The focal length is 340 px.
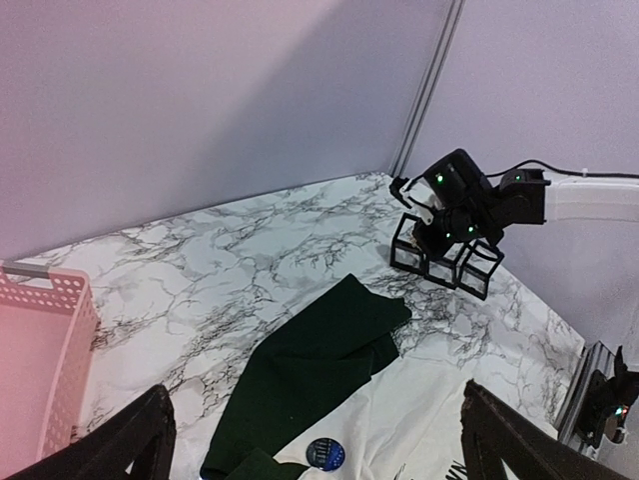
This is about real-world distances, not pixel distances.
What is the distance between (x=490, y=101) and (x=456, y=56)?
150mm

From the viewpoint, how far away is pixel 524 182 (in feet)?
1.219

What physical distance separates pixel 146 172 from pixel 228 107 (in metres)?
0.175

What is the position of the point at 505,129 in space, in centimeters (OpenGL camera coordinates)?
(45.0, 25.1, -69.9)

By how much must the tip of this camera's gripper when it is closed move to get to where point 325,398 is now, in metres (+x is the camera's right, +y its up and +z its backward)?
(0.011, -0.146, -0.291)

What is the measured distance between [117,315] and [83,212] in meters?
0.193

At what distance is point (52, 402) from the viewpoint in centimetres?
22.9

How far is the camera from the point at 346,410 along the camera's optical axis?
1.230ft

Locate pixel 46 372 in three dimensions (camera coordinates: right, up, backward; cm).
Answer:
(-33.8, -17.1, -31.0)

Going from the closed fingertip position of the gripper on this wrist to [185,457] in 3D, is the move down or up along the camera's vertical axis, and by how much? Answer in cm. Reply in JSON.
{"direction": "down", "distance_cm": 18.7}

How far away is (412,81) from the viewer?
0.788 metres

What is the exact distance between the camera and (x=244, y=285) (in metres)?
0.511

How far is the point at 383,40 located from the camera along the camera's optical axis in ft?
2.108

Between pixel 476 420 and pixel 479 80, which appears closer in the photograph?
pixel 476 420

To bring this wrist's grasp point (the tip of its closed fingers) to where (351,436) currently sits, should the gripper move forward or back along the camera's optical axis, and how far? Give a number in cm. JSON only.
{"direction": "forward", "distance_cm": 25.1}

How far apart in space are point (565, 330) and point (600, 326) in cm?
12.6

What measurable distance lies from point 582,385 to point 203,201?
83.6 centimetres

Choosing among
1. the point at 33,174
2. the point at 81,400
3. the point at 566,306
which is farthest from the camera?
the point at 566,306

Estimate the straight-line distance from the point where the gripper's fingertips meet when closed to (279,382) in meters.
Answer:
0.328

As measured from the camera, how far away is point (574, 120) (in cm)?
56.3

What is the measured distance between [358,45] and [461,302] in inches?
21.38

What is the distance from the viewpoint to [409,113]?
2.844ft

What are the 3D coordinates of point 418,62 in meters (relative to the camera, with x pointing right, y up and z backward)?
(0.256, 0.433, -0.754)

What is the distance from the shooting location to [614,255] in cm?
54.9

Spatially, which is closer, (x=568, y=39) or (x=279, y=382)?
(x=279, y=382)

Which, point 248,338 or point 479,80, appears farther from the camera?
point 479,80

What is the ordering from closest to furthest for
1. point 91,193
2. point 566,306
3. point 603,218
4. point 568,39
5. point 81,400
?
point 81,400 → point 603,218 → point 91,193 → point 568,39 → point 566,306
